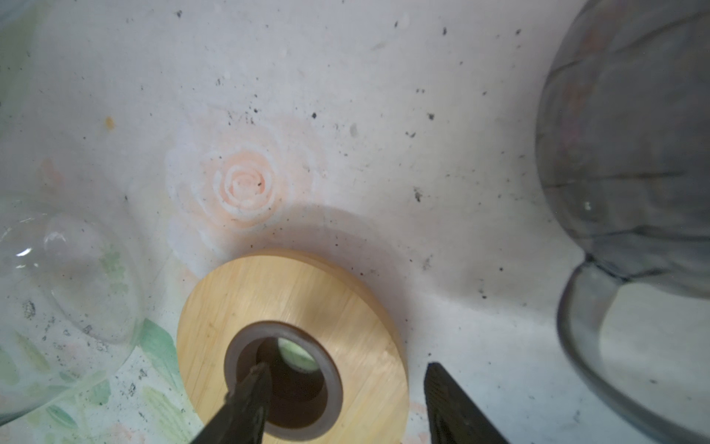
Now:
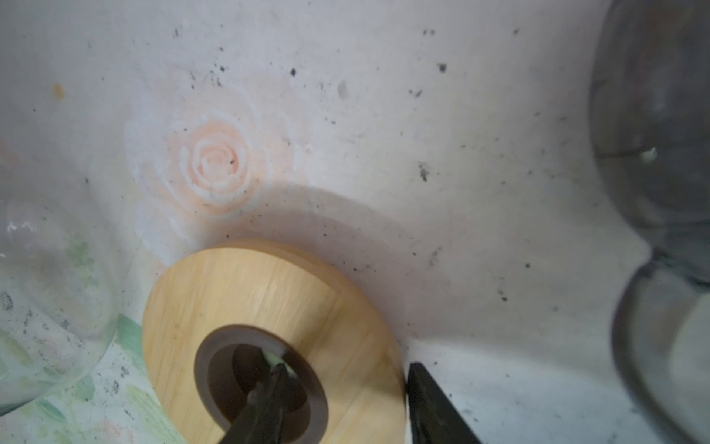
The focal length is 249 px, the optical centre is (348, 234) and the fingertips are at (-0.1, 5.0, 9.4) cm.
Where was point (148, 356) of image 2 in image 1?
[181, 354]
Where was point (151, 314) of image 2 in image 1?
[187, 315]
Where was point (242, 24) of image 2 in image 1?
[274, 78]
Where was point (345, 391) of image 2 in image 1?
[357, 374]
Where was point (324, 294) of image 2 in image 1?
[341, 291]
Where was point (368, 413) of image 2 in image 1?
[377, 393]
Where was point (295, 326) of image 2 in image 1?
[316, 319]
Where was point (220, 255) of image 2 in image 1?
[254, 262]
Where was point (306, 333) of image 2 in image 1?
[325, 325]
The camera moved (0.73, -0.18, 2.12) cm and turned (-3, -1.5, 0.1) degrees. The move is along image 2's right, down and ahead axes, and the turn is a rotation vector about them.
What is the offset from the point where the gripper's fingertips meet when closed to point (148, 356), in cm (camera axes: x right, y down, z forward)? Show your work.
Match in image 1: (181, 354)
Lens distortion: small
With the camera's turn undone = (181, 354) rotated by (3, 1.5, -0.1) degrees = (194, 337)
Parallax in x = 194 − 148 = 46 px
Pixels from centre = 194 − 348 = -154 px
Depth = (focal length × move right − pixels from centre × move ahead) / parallax = (249 × 0.73 − (-154) × 2.12) / 46 = (181.77 − (-326.48)) / 46 = 508.25 / 46 = 11.0 cm
Right of the camera ≈ -8.9 cm
Down from the camera ≈ 5.0 cm
Offset = (right, down, depth) − fingertips = (-8.9, 5.0, 11.0) − (-0.1, 5.0, 9.4) = (-8.8, 0.0, 1.6) cm
Would the fingertips close on that exact spot? no
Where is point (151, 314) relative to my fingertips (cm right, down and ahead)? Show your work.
Match in image 1: (187, 315)
Lens distortion: small
With the camera's turn undone = (187, 315) rotated by (3, 1.5, -0.1) degrees = (199, 300)
Parallax in x = 199 − 151 = 48 px
Pixels from centre = 199 − 348 = -149 px
Depth = (focal length × move right − pixels from centre × move ahead) / parallax = (249 × 0.73 − (-149) × 2.12) / 48 = (181.77 − (-315.88)) / 48 = 497.65 / 48 = 10.4 cm
Right of the camera ≈ -8.2 cm
Down from the camera ≈ 3.1 cm
Offset = (right, down, depth) − fingertips = (-8.2, 3.1, 10.4) − (-0.1, 5.0, 9.4) = (-8.1, -1.9, 1.0) cm
Would the fingertips close on that exact spot? no
